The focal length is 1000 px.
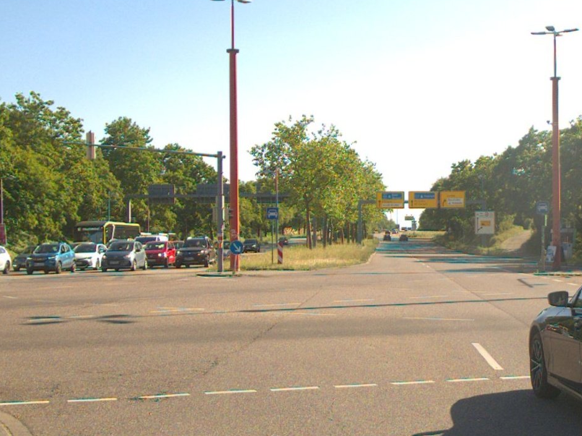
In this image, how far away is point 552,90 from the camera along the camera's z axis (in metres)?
54.1

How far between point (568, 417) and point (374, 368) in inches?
142

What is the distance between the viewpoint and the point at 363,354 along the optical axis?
1376cm

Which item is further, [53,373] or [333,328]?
[333,328]

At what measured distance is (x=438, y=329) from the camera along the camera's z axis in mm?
17230

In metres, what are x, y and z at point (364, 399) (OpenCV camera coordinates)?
(0.73, 1.74, 9.98)

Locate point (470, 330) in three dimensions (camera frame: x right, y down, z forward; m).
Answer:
(3.13, 1.87, 17.21)

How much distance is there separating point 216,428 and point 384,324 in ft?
33.3

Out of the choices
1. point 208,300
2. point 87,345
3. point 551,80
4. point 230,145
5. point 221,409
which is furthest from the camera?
point 551,80

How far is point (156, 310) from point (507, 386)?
12250 mm

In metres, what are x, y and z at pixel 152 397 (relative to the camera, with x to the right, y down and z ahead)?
(-1.40, 1.74, 10.26)

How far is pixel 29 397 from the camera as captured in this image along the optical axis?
10525mm

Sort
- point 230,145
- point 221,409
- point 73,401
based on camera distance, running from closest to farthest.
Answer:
1. point 221,409
2. point 73,401
3. point 230,145

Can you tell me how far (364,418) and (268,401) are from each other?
132 cm

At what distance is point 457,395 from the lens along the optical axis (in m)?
10.2

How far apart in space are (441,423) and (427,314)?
12.3 metres

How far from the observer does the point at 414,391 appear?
10.4m

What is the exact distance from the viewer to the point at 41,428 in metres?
8.62

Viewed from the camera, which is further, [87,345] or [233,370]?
[87,345]

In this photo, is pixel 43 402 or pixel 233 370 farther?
pixel 233 370

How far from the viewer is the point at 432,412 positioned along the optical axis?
30.3ft

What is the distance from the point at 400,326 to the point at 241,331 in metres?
2.92

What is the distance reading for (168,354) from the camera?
13741 millimetres
